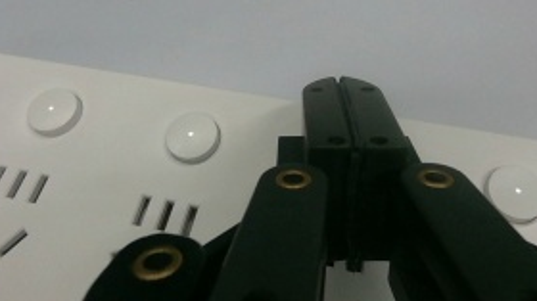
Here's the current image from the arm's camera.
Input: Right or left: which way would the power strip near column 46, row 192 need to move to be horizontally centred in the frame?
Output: right
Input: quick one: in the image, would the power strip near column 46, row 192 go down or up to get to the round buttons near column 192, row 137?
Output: up
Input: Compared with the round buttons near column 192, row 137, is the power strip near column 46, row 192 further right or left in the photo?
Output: left
